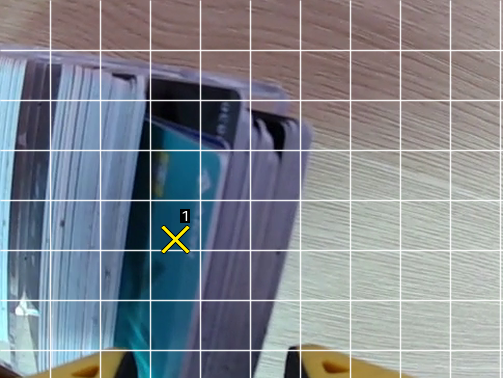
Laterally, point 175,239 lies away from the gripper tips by 0.8cm to the left.
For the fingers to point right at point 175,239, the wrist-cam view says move up.
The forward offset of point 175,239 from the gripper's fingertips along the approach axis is 1.5cm.
